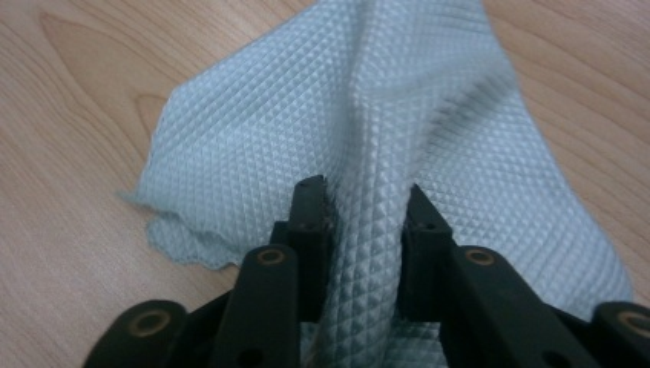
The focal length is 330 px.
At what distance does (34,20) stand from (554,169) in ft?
0.649

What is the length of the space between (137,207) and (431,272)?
0.101 meters

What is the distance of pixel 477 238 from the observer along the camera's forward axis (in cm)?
9.0

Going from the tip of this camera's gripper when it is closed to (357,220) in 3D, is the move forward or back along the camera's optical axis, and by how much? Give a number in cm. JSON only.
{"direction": "back", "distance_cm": 3.5}

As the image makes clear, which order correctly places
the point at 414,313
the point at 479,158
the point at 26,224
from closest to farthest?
the point at 414,313 < the point at 479,158 < the point at 26,224

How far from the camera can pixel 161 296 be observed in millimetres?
112

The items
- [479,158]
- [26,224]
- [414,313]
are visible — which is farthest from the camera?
[26,224]

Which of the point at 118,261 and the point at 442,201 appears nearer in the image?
the point at 442,201

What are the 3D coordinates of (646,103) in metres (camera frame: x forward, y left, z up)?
(0.120, -0.117, 0.029)

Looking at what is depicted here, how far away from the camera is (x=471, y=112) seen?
0.313 ft

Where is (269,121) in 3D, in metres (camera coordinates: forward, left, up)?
(0.102, 0.017, 0.019)

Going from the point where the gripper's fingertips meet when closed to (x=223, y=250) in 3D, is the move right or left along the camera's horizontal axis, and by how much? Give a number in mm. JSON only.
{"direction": "left", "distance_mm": 38}

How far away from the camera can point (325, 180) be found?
0.094 meters

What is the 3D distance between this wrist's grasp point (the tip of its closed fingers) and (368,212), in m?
0.035

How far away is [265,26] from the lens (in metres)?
0.130

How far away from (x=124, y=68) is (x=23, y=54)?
42 millimetres

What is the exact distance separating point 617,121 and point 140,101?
0.576 feet

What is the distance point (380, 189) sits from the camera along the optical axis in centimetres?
7.8

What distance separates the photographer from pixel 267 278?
6.2cm

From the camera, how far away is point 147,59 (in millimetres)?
129

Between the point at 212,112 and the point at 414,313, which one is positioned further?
the point at 212,112

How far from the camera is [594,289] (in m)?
0.087

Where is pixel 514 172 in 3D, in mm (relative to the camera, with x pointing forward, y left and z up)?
(96, -55, 3)

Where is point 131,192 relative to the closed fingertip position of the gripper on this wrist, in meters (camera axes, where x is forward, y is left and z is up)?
(0.007, 0.078, 0.003)

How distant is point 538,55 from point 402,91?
7.5cm

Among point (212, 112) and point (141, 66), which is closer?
point (212, 112)

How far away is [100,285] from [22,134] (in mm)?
66
